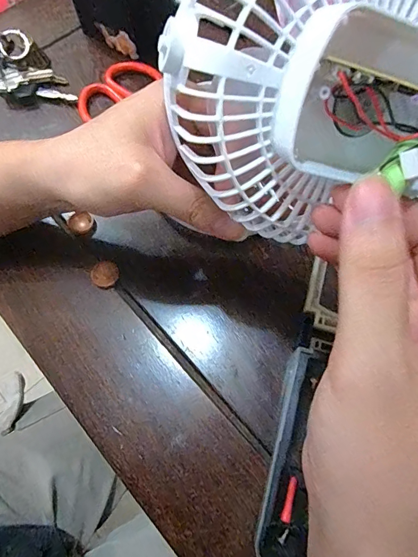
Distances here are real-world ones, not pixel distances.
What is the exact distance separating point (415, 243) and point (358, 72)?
0.071 m

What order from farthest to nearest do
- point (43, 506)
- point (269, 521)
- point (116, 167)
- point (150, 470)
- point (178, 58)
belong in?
point (43, 506) → point (150, 470) → point (269, 521) → point (116, 167) → point (178, 58)

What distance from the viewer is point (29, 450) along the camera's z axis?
0.398m

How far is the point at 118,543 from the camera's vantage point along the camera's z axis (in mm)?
407

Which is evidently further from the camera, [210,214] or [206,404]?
[206,404]

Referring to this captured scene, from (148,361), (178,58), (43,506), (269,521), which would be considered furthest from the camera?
(43,506)

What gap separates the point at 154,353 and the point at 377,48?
0.223 metres

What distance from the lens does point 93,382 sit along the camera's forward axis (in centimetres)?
27.4

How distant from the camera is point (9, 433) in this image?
41.4cm

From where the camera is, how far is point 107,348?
0.283 m

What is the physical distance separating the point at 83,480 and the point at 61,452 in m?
0.040

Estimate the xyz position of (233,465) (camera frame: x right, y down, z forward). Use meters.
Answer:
(0.016, 0.121, 0.249)

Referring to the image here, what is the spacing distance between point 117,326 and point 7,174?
0.412 ft

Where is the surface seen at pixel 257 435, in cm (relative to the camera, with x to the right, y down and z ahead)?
(3.2, 10.4, 25.4)

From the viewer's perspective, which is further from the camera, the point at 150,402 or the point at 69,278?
the point at 69,278

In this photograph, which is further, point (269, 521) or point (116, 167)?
point (269, 521)

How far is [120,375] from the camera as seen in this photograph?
276 millimetres

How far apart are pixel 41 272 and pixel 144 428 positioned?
0.145 m

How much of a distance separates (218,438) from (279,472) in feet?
0.144

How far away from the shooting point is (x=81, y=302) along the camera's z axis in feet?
0.973

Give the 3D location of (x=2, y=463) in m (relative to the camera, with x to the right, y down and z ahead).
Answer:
(-0.209, 0.187, 0.390)

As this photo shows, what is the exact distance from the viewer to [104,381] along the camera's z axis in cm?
27.4

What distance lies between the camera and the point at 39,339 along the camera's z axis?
28.5cm
